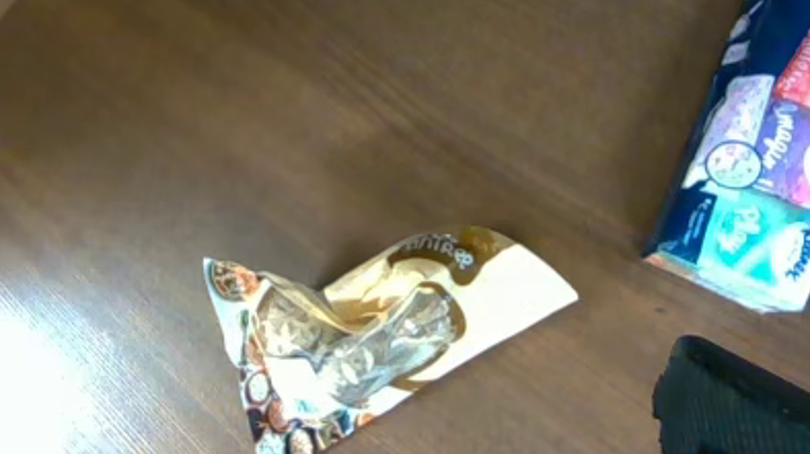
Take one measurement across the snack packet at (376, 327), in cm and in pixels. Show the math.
Physical span ≈ 20.0 cm
Edges: (237, 369), (558, 273)
Apparent span = sqrt((558 - 237)^2 + (369 - 273)^2) = 335 px
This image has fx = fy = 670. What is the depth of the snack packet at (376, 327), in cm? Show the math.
Depth = focal length * physical span / apparent span = 670 * 20.0 / 335 = 40.0 cm
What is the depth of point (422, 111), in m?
0.470
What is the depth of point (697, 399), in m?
0.086
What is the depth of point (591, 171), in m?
0.433
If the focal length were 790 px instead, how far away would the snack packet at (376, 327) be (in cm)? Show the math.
Depth = focal length * physical span / apparent span = 790 * 20.0 / 335 = 47.2 cm
